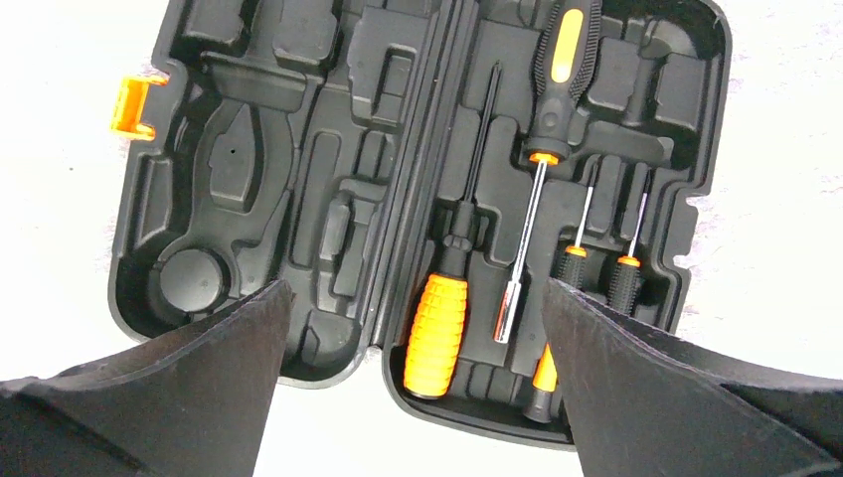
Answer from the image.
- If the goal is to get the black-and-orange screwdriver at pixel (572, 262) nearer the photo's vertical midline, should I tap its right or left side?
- Right
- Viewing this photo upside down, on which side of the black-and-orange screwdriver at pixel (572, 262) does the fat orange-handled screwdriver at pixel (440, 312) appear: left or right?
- Right
